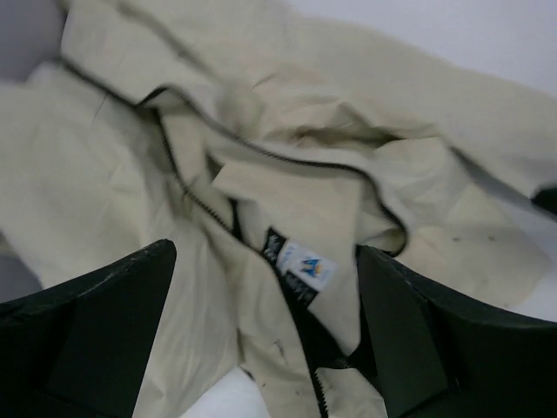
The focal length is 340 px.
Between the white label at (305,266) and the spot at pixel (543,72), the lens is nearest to the white label at (305,266).
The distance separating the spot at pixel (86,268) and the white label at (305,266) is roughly 16.2 cm.
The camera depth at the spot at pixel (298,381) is 30.6 cm.
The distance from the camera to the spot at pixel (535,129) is 36.8 cm.
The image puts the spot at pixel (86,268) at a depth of 23.8 cm.
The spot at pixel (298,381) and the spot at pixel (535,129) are 36.3 cm apart.
